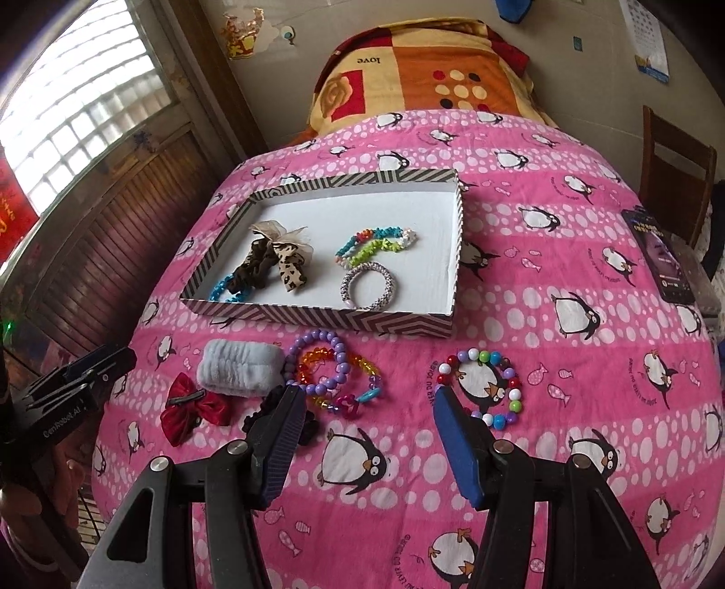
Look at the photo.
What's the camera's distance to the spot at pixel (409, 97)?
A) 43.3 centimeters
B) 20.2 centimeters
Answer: A
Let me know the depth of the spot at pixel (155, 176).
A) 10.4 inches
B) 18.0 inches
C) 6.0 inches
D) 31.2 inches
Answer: B
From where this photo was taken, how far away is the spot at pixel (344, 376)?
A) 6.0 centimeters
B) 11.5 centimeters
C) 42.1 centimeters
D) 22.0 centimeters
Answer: D
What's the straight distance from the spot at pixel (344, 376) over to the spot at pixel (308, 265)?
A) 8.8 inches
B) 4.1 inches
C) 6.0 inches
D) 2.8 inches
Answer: C
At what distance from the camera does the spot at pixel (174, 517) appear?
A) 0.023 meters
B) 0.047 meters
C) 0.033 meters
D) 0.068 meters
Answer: B
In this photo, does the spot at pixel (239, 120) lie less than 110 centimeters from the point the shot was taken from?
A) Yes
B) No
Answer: A
